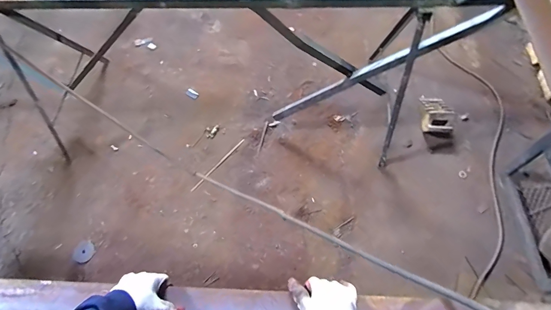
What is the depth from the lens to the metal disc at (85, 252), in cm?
146.5
